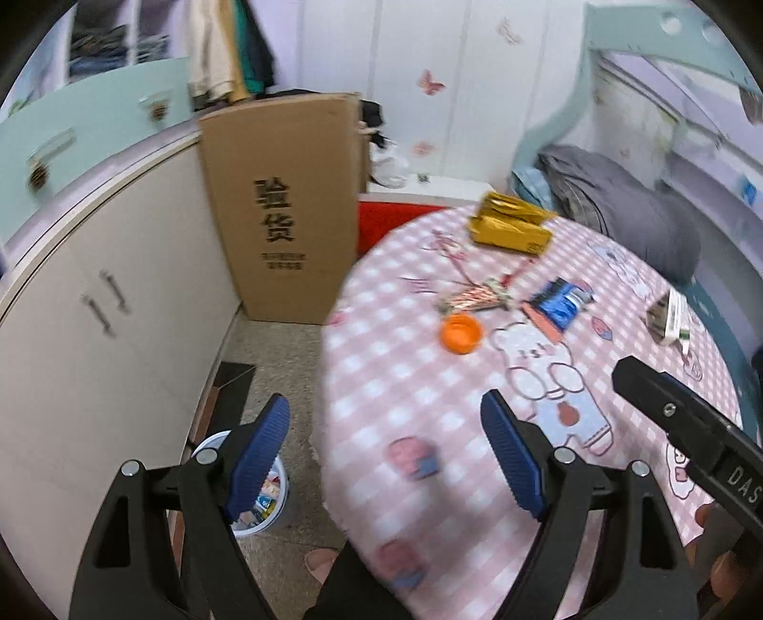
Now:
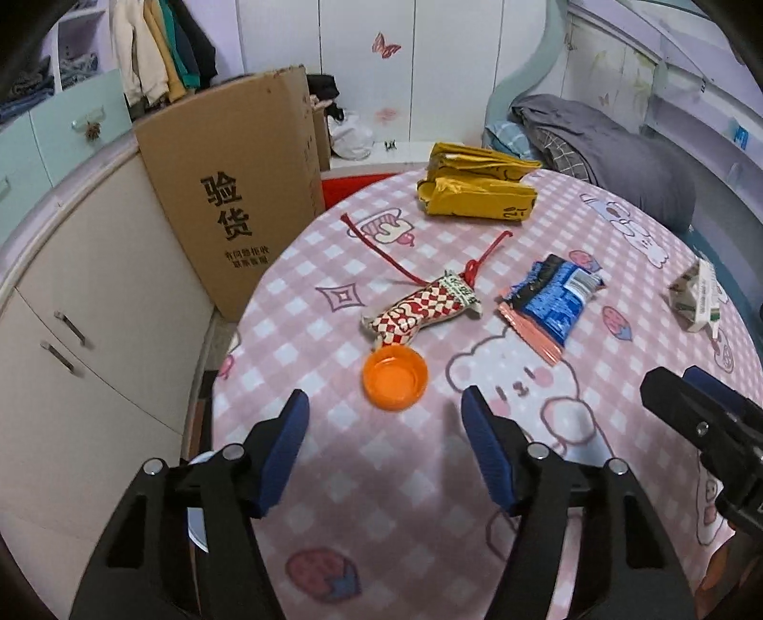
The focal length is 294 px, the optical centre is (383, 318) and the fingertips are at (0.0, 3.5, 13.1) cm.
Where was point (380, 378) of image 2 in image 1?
[452, 333]
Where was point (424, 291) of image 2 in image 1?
[477, 288]
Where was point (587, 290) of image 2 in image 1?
[581, 301]
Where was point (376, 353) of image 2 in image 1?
[448, 318]
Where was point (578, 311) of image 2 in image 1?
[573, 312]
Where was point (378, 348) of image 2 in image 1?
[450, 316]
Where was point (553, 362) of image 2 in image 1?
[556, 342]
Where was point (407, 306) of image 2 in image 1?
[468, 294]
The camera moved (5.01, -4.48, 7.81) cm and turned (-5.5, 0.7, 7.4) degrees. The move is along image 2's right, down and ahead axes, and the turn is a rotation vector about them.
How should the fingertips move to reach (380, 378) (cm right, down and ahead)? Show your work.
In image 1: (452, 333)
Lens distortion: small
Corrected for the turn = (452, 333) rotated by (5.5, -0.7, -7.4) degrees = (448, 296)
Shift in y = 296 - 378 = -82 px
Pixels from centre = 296 - 318 = -22 px
Depth = (focal length * move down - pixels from centre * move ahead) / shift = (294 * (-4.48) - (-22) * 7.81) / (-82) = (-1317.12 - (-171.82)) / (-82) = -1145.3 / (-82) = 14.0 cm
Right of the camera = (x - centre x) * depth / focal length = (380 - 383) * 14.0 / 294 = -0.1 cm
Down from the camera = (y - centre y) * depth / focal length = (378 - 318) * 14.0 / 294 = 2.9 cm
Offset = (right, down, depth) - fingertips = (-0.1, 2.9, 14.0) - (0.0, 3.5, 13.1) = (-0.1, -0.6, 0.9) cm
If I closed now, would that point be between the fingertips? maybe
